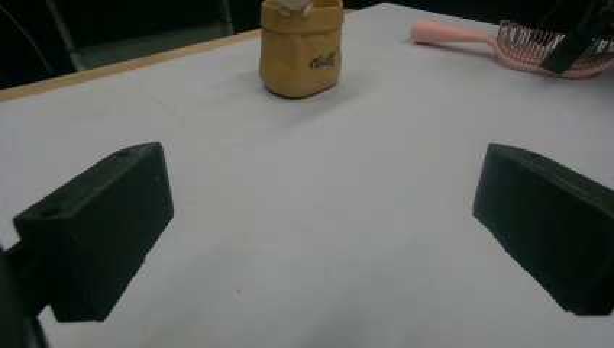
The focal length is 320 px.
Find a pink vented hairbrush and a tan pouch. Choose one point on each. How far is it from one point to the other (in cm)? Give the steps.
Pink vented hairbrush: at (523, 45), depth: about 36.7 cm
Tan pouch: at (301, 39), depth: about 27.2 cm
Offset across the image: about 26.1 cm
Depth offset = 36.7 - 27.2 = 9.5 cm
Straight-line distance = sqrt(offset across the image^2 + depth offset^2) = sqrt(26.1^2 + 9.5^2) = 27.8 cm
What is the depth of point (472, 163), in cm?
22.6
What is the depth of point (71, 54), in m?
1.317
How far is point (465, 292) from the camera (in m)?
0.147
